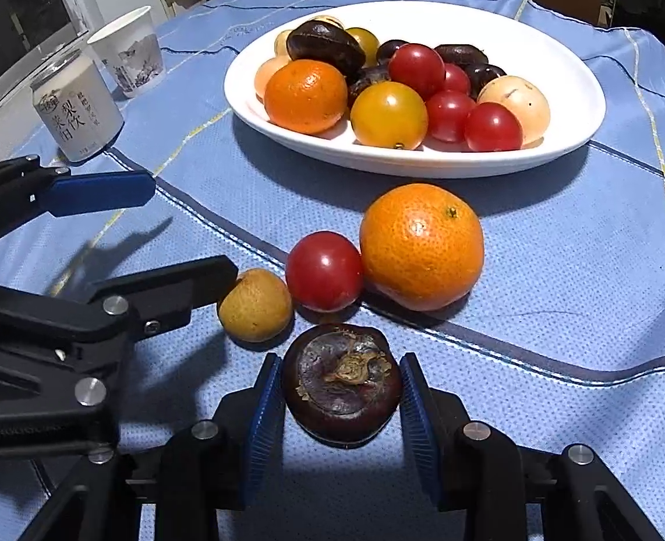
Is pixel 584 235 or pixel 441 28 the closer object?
pixel 584 235

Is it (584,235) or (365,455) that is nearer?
(365,455)

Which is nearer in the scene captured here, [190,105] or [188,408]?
[188,408]

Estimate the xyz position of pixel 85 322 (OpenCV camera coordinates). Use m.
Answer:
(-0.060, 0.012, 0.071)

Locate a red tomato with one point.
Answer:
(324,271)

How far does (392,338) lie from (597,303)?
0.095 meters

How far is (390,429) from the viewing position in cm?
11.6

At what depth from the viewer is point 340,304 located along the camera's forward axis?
12.9 centimetres

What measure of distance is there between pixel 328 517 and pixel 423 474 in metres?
0.046

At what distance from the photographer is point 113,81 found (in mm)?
333

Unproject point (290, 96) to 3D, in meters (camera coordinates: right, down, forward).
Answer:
(-0.022, -0.090, 0.170)

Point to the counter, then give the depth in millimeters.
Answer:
(602,283), 132 millimeters

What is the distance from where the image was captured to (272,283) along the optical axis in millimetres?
131

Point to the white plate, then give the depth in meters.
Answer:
(561, 50), 0.197 meters

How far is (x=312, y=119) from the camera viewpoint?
6.90 inches

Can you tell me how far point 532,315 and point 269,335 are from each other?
10.6 cm

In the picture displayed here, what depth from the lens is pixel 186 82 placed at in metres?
0.292

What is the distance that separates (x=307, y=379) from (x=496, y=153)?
114 millimetres

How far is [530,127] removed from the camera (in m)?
0.152

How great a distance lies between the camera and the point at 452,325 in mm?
135
